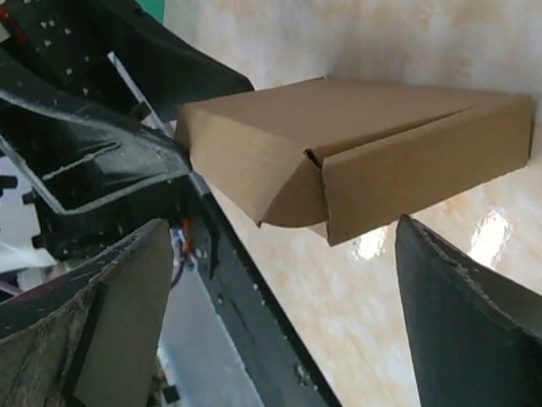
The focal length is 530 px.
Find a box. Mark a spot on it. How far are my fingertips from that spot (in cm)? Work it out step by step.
Where the fingertips would meet: pixel (284, 230), depth ~ 14.9 cm
Box: pixel (332, 156), depth ~ 15.2 cm
Ahead = object depth - fingertip depth = 15.2 - 14.9 = 0.3 cm
Right of the fingertips ~ 1.4 cm
Down from the fingertips ~ -2.0 cm
Distance = sqrt(ahead**2 + right**2 + down**2) = sqrt(0.3**2 + 1.4**2 + (-2.0)**2) = 2.5 cm
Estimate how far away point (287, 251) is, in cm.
39.0
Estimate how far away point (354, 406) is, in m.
0.348
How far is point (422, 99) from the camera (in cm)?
19.6
